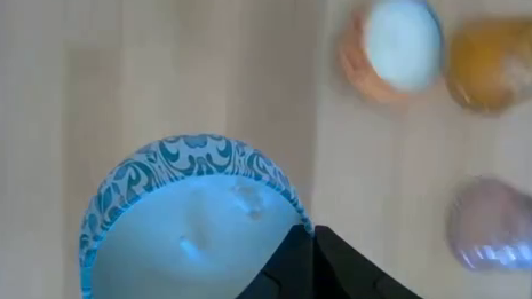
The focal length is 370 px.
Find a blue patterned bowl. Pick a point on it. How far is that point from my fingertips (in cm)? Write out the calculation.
Where the fingertips would meet: at (314, 243), depth ≈ 10.9 cm
Blue patterned bowl: at (195, 210), depth ≈ 10.2 cm
Forward = object depth - fingertip depth = 10.2 - 10.9 = -0.7 cm
Right of the fingertips ≈ -3.4 cm
Down from the fingertips ≈ -1.0 cm
Distance = √(forward² + right² + down²) = √((-0.7)² + (-3.4)² + (-1.0)²) = 3.6 cm
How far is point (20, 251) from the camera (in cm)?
31.9
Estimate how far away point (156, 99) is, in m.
0.344
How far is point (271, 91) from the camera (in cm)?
37.4
